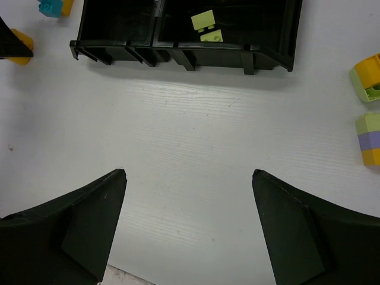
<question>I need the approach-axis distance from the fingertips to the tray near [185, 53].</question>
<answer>About 20.7 centimeters along the axis.</answer>
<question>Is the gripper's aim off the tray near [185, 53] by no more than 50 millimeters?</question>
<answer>yes</answer>
